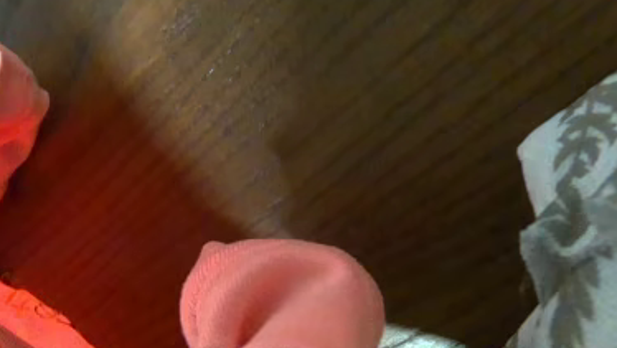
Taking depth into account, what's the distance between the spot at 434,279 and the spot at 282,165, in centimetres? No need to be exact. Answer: 4cm
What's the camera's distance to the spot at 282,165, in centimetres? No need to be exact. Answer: 11cm
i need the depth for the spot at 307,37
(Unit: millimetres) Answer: 104mm
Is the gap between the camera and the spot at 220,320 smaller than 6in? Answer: Yes
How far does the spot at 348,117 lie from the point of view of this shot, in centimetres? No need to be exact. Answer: 10cm
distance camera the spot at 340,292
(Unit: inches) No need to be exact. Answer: 3in
